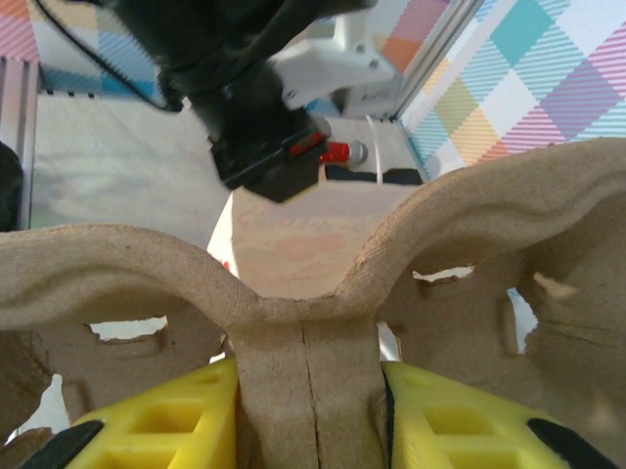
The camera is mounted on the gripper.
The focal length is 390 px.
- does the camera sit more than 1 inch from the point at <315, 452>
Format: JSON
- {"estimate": true}
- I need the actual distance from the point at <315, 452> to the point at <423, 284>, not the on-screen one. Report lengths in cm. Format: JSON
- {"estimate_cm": 5.6}
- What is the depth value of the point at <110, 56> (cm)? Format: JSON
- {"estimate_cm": 64.7}
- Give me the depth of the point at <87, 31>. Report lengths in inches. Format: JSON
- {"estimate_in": 23.7}
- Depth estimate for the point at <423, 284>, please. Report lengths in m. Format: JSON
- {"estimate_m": 0.110}
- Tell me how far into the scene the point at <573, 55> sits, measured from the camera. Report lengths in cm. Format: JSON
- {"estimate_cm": 58.7}
